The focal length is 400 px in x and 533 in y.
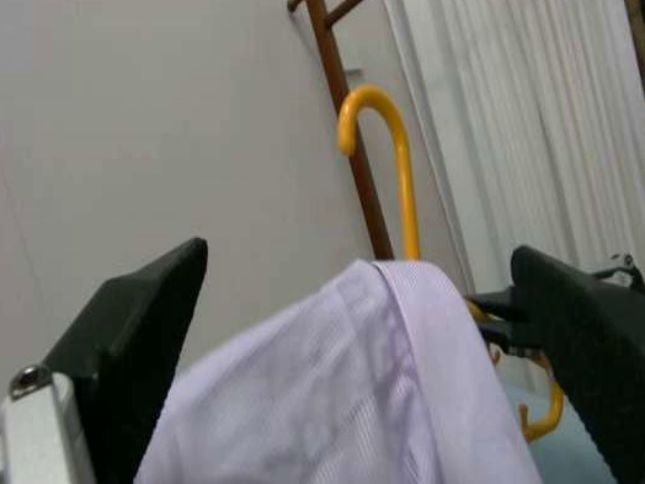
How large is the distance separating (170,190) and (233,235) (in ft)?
0.468

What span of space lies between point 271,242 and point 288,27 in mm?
455

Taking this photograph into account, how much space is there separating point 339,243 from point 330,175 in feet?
0.463

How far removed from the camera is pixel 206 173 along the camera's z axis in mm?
840

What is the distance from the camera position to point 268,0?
3.402ft

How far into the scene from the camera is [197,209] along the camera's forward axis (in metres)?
0.810

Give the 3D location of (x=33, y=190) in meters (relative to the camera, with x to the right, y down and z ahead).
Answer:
(-0.462, -0.062, 0.638)

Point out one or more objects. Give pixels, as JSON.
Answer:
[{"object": "hook", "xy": [405, 181]}]

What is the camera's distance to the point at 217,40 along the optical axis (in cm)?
92.0

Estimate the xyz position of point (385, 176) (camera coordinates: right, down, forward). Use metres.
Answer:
(0.196, -0.150, 1.230)

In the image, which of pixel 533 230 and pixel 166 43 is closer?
pixel 166 43

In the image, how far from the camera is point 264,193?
92.5cm

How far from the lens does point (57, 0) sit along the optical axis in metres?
0.711

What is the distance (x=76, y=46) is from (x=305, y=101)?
20.76 inches

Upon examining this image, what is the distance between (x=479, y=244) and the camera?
4.495ft

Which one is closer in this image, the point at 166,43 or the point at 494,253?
the point at 166,43

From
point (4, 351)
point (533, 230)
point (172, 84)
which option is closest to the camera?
point (4, 351)

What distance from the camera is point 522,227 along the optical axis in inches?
49.53
